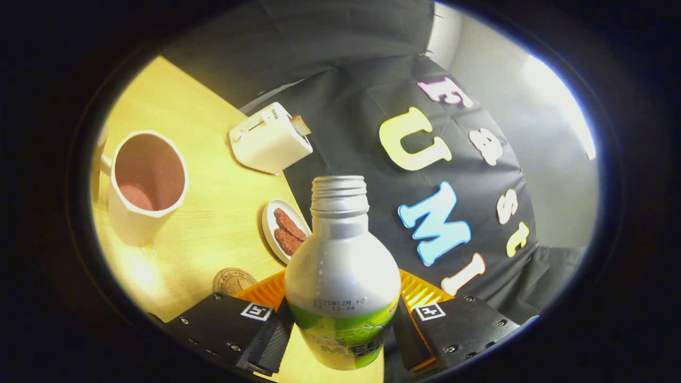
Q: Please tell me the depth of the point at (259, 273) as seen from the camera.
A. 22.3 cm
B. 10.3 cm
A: A.
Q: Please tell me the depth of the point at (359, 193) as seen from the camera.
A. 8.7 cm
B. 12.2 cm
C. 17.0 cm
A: A.
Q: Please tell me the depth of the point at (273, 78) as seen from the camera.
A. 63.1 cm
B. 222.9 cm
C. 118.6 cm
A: A.
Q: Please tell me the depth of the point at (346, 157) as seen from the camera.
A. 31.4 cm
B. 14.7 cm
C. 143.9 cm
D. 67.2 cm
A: D.
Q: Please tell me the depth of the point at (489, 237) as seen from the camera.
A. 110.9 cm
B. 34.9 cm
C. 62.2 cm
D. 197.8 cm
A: C.
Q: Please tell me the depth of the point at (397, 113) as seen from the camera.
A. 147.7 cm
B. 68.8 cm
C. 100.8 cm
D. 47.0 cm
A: B.
